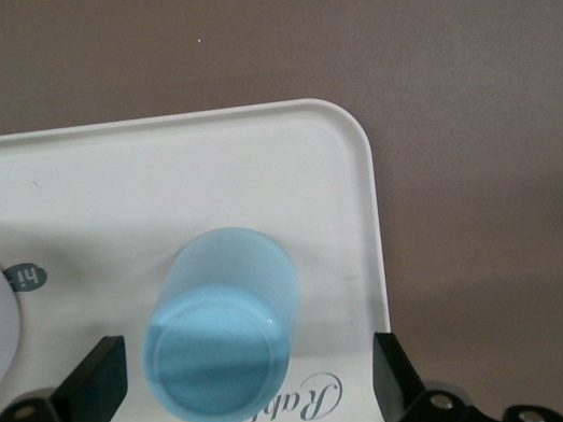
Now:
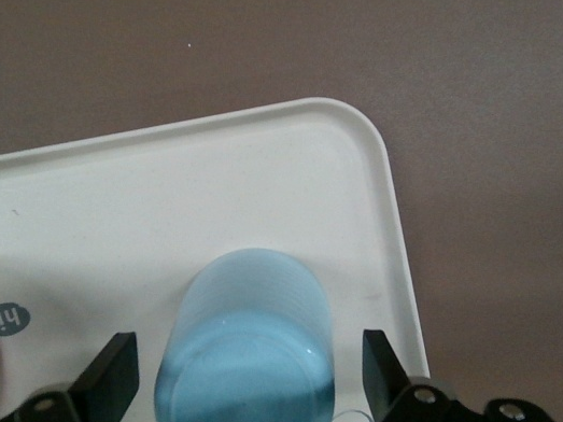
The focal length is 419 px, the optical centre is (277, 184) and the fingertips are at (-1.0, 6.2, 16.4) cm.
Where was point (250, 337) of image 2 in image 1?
[224, 306]
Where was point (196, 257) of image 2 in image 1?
[187, 231]
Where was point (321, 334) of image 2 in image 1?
[284, 308]
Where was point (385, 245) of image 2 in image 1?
[364, 234]
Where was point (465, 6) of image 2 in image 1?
[455, 21]
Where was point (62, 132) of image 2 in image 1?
[81, 115]
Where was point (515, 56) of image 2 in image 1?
[497, 70]
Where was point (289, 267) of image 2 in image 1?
[266, 248]
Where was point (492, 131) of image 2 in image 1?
[470, 137]
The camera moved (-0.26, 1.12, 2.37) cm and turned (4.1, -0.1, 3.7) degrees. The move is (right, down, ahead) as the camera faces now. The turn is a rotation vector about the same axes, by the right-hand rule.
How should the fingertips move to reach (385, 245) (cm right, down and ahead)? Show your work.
Match in image 1: (364, 234)
Lens distortion: small
Corrected for the turn = (364, 234) rotated by (-4.1, 0.1, -3.7) degrees = (370, 259)
Shift in x = 370 - 385 = -15 px
Pixels from centre = 370 - 277 = 93 px
Depth = (focal length * move right - pixels from centre * move ahead) / shift = (419 * (-0.26) - 93 * 2.37) / (-15) = (-108.94 - 220.41) / (-15) = -329.35 / (-15) = 22.0 cm
Right of the camera = (x - centre x) * depth / focal length = (385 - 277) * 22.0 / 419 = 5.7 cm
Down from the camera = (y - centre y) * depth / focal length = (245 - 184) * 22.0 / 419 = 3.2 cm
From the fingertips = (right, down, depth) - fingertips = (5.7, 3.2, 22.0) - (-1.0, 6.2, 16.4) = (6.7, -3.0, 5.6) cm
Between the fingers? no
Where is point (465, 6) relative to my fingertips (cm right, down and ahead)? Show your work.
Match in image 1: (455, 21)
Lens distortion: small
Corrected for the turn = (455, 21) rotated by (-4.1, 0.1, -3.7) degrees = (442, 44)
Shift in y = 44 - 6 = 38 px
Pixels from centre = 44 - 184 = -140 px
Depth = (focal length * move down - pixels from centre * move ahead) / shift = (419 * 1.12 - (-140) * 2.37) / 38 = (469.28 - (-331.8)) / 38 = 801.08 / 38 = 21.1 cm
Right of the camera = (x - centre x) * depth / focal length = (465 - 277) * 21.1 / 419 = 9.5 cm
Down from the camera = (y - centre y) * depth / focal length = (6 - 184) * 21.1 / 419 = -9.0 cm
From the fingertips = (right, down, depth) - fingertips = (9.5, -9.0, 21.1) - (-1.0, 6.2, 16.4) = (10.5, -15.2, 4.7) cm
Between the fingers? no
